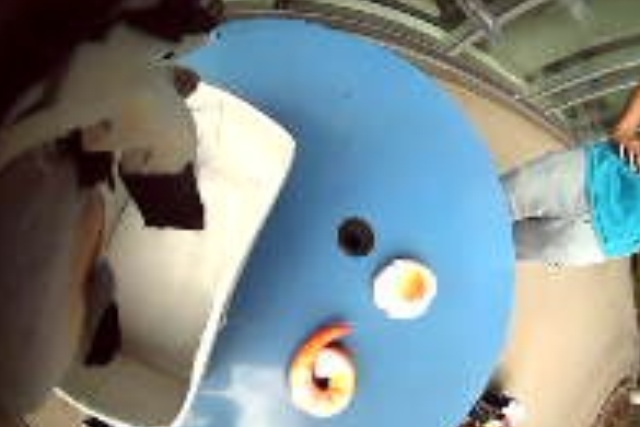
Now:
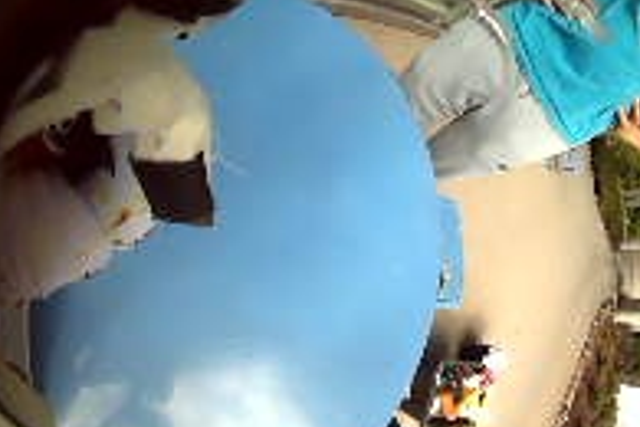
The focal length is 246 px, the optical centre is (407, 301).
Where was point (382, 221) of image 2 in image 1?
[484, 295]
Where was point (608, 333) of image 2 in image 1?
[622, 410]
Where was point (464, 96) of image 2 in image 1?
[543, 209]
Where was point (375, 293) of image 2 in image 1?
[473, 340]
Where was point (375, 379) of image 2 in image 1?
[460, 395]
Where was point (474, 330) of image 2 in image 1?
[500, 382]
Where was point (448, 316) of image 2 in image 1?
hidden
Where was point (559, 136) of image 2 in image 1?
[601, 252]
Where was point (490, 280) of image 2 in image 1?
[523, 341]
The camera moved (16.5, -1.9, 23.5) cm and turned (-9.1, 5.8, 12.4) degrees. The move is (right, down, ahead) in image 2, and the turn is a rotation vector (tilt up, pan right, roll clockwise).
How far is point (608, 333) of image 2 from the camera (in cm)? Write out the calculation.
Same point in image 1: (622, 410)
Lens distortion: too large to triangulate
Estimated depth ≈ 489.8 cm
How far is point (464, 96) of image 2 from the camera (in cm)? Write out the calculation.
Same point in image 1: (543, 209)
Lens distortion: too large to triangulate
Estimated depth ≈ 45.3 cm
